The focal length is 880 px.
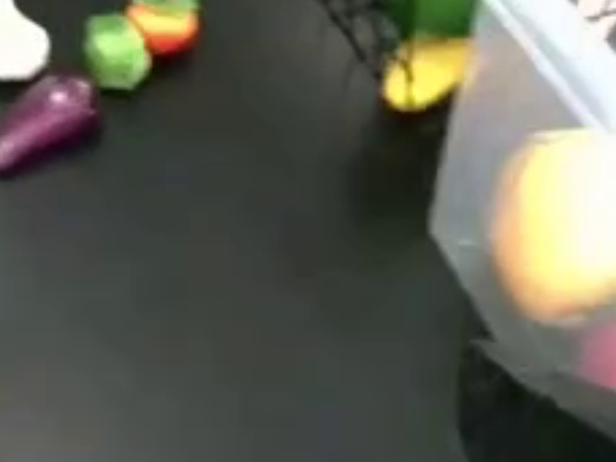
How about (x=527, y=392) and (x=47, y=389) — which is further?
(x=47, y=389)

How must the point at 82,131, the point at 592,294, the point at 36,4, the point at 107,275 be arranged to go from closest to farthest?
the point at 592,294
the point at 107,275
the point at 82,131
the point at 36,4

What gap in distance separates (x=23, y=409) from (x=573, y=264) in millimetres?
193

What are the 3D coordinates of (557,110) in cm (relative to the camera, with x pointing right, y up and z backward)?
(6.8, 3.4, -26.5)

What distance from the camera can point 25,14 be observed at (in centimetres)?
43.3

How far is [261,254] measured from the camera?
36.6 centimetres

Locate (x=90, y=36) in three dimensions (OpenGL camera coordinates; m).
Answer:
(-0.098, 0.088, -0.392)

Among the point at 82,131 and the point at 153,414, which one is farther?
the point at 82,131

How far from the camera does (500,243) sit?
0.33 meters

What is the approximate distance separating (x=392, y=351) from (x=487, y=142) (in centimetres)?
8.7

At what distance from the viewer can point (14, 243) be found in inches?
13.95

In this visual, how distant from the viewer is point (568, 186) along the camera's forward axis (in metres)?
0.27

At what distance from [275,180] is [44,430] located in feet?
0.48

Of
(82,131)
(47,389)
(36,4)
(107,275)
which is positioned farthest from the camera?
(36,4)

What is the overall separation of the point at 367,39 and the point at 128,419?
0.741 ft

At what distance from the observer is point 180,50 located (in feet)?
1.41

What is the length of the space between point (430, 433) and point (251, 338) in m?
0.07

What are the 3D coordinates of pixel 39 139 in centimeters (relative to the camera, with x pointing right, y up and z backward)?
(-11.6, 4.0, -37.1)

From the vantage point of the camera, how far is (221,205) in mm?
377

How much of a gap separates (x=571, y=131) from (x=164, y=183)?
18.0 cm

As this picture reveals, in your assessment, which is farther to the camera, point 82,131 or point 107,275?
point 82,131

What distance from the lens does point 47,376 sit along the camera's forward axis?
322 millimetres

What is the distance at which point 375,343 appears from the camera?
348 mm
